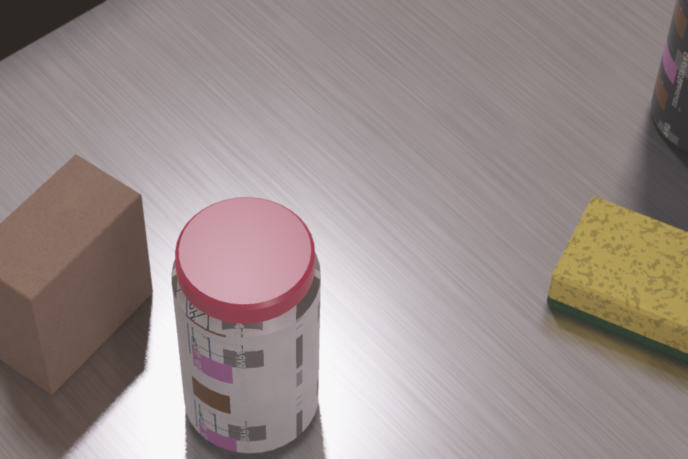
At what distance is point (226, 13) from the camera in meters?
1.064

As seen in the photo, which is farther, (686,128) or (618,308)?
(686,128)

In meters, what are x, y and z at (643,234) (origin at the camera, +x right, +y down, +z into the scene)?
(0.165, 0.003, 0.930)

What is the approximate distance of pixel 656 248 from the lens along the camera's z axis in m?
0.925

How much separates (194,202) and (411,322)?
0.148 metres

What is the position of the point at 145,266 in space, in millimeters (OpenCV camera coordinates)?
(-107, 20, 909)

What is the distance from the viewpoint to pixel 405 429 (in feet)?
2.903

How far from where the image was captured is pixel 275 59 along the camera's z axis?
104.1 cm

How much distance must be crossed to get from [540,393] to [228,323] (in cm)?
20.3

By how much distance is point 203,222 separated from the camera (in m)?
0.796

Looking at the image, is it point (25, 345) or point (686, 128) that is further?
point (686, 128)

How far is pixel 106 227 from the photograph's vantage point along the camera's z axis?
0.850 meters

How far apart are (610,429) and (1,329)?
322 mm

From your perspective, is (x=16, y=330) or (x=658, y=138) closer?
(x=16, y=330)

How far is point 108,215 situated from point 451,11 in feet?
1.027

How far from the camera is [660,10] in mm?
1073

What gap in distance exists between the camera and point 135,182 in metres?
0.980
